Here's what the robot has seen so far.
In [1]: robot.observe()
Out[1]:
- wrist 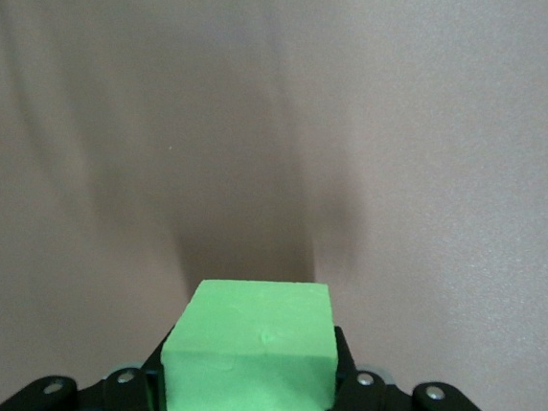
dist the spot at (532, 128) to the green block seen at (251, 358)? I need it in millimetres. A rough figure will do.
156
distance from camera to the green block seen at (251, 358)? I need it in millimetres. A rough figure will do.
118
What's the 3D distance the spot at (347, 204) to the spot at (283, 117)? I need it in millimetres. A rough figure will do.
55
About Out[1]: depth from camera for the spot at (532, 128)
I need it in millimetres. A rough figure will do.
164
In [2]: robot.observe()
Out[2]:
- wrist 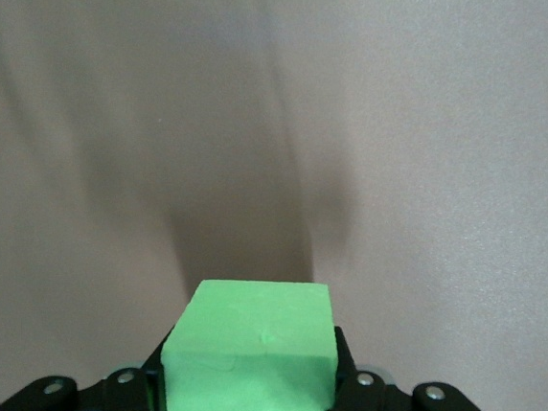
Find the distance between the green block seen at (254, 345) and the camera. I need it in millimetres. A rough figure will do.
120
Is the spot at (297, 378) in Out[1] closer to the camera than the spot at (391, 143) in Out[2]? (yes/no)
Yes.
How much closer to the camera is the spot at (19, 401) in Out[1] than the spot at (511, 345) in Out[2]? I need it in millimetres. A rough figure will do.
84
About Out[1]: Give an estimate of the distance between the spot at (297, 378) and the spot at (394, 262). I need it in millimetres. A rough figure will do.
92
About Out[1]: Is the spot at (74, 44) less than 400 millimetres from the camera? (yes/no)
Yes.
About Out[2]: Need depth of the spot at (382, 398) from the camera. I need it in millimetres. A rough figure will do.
105
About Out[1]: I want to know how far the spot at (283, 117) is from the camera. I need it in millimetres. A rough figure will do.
190
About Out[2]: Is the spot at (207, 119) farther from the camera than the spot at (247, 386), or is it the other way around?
spot at (207, 119)
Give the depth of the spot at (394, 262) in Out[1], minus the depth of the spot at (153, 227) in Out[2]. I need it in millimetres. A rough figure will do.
-29
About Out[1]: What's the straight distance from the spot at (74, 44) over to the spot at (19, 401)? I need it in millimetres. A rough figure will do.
187
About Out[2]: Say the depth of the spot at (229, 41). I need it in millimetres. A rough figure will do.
185
